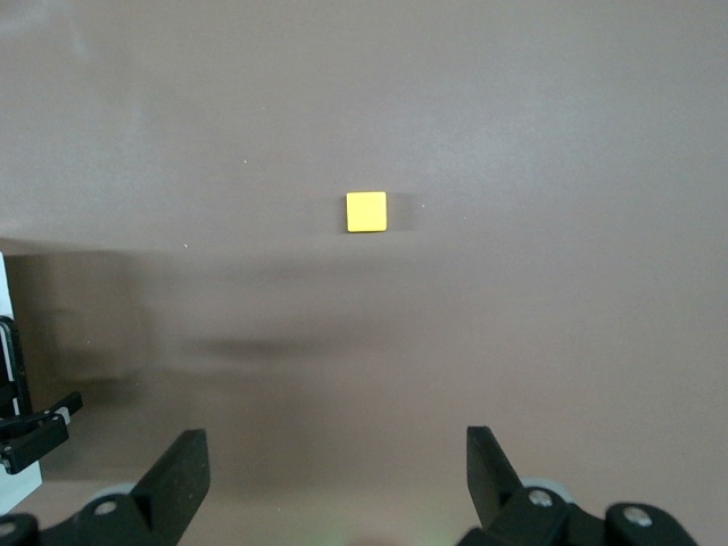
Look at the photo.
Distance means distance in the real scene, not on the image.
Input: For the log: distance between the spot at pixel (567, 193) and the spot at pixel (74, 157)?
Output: 27.7 in.
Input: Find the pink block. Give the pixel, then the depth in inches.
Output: This image doesn't seem to have a pink block in it.
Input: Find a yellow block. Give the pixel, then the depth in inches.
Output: (366, 209), 23.0 in
